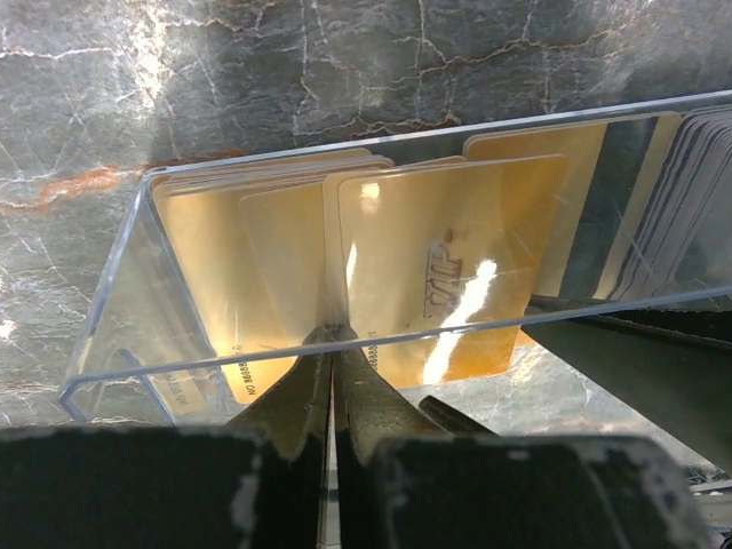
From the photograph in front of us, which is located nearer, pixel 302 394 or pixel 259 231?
pixel 302 394

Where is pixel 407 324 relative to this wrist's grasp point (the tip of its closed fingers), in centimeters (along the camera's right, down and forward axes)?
(2.2, -0.4, -0.2)

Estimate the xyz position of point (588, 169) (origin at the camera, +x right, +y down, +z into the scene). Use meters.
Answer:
(0.058, -0.028, 0.133)

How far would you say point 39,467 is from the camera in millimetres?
31

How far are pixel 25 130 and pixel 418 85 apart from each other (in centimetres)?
9.0

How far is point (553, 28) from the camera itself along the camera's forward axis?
0.11 metres

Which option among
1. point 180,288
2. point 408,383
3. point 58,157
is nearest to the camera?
point 58,157

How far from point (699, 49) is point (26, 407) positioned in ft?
0.77

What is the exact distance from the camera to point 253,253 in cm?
12.7

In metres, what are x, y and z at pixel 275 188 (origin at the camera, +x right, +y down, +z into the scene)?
(-0.022, -0.021, 0.118)

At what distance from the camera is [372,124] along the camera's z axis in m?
0.12

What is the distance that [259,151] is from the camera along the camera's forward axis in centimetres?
12.0

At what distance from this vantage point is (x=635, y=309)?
0.423 ft

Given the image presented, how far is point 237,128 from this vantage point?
0.379 ft

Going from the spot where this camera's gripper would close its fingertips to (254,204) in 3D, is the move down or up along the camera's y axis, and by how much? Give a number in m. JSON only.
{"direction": "up", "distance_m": 0.036}

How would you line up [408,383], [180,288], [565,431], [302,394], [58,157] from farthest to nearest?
[565,431]
[408,383]
[180,288]
[58,157]
[302,394]

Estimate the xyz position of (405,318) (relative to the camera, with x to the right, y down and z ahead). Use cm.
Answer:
(1.1, 1.3, 14.6)

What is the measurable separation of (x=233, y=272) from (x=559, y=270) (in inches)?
3.90

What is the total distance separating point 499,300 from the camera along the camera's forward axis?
149mm

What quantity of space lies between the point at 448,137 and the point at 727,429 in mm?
98

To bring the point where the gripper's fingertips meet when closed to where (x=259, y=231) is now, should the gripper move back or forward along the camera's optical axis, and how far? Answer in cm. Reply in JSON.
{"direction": "back", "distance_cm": 2.5}

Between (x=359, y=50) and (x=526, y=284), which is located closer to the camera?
(x=359, y=50)

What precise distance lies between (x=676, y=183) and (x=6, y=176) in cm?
17.1

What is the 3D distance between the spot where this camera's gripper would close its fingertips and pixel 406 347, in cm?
2.3

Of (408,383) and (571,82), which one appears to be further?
(408,383)

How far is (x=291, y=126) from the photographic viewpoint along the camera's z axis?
117mm

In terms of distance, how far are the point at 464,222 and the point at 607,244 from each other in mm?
52
